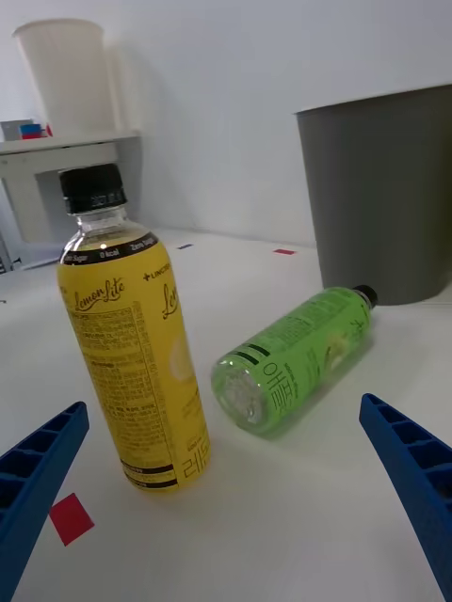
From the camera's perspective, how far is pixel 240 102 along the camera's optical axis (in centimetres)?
70.1

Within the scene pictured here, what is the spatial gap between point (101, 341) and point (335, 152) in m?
0.32

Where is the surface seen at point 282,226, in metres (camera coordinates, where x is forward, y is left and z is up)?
(0.738, -0.116, 0.151)

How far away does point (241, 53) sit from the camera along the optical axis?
25.89 inches

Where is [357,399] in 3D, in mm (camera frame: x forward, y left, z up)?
(303, -109, -80)

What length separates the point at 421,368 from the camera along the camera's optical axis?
32.6 cm

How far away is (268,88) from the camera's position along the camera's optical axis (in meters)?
0.65

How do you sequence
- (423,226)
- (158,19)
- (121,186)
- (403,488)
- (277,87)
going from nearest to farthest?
(403,488) < (121,186) < (423,226) < (277,87) < (158,19)

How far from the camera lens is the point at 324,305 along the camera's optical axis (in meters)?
0.33

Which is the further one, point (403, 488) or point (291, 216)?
point (291, 216)

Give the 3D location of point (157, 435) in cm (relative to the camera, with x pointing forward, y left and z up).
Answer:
(21.9, 4.0, -8.0)

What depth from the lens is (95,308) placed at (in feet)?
0.61

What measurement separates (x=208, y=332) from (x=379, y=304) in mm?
209

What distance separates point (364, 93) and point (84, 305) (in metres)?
0.53

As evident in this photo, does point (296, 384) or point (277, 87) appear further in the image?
point (277, 87)

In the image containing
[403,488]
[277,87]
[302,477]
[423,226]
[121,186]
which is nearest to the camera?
[403,488]

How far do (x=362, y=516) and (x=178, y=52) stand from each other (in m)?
0.87

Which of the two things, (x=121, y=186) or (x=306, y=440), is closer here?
(x=121, y=186)

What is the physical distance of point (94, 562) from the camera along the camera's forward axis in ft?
0.69

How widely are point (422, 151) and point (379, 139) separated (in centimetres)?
4.4

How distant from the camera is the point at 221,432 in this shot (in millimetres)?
290

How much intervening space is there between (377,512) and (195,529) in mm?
108

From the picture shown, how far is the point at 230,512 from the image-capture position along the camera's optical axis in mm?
227
